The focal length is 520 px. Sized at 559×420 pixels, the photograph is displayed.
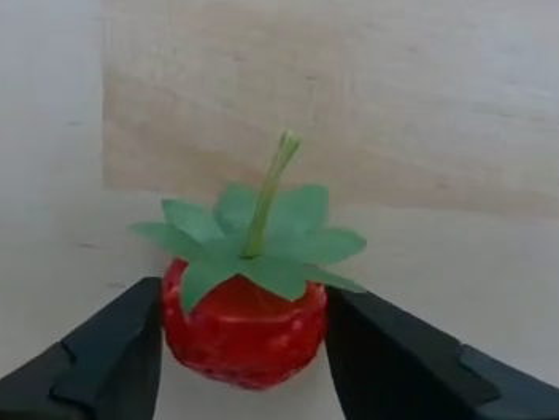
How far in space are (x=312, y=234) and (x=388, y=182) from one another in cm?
1.9

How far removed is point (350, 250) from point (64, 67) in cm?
7.0

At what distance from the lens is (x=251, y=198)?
0.11 m

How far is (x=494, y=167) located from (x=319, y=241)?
1.45 inches

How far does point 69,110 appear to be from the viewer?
4.05 inches

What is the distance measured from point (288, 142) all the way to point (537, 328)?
6.6 centimetres

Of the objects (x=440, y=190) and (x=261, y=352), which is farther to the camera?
(x=440, y=190)

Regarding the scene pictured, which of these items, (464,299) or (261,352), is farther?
(464,299)

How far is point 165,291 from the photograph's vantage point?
9.4 centimetres

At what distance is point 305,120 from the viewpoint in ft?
0.34

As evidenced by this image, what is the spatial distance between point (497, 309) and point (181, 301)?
0.07 metres

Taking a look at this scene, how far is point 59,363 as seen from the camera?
0.06 meters

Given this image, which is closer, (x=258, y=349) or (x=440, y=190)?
(x=258, y=349)

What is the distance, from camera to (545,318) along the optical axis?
0.12 metres

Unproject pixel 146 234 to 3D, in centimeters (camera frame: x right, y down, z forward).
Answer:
(-2.8, 0.5, 10.5)

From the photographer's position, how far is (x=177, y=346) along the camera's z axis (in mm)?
90

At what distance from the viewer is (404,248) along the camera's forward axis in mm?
112

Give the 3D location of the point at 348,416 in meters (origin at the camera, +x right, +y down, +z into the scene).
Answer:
(0.012, 0.037, 0.095)

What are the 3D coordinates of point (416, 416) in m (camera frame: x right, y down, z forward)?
(0.018, 0.028, 0.073)

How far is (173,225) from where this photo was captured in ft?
0.35
